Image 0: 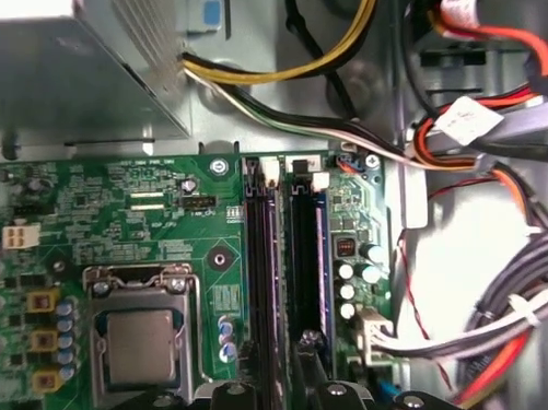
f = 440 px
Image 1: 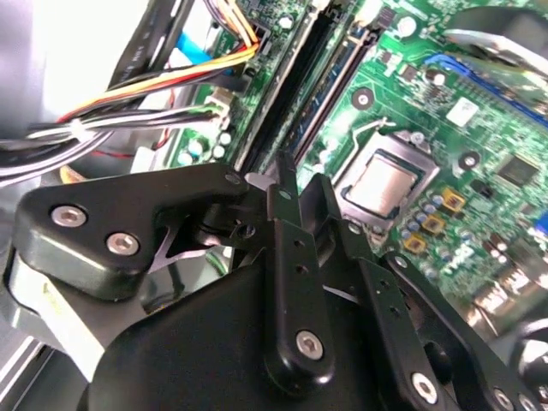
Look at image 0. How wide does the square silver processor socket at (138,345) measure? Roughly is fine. about 31 mm
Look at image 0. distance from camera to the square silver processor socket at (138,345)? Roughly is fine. about 197 mm
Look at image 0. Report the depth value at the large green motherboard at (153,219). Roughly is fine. about 204 mm
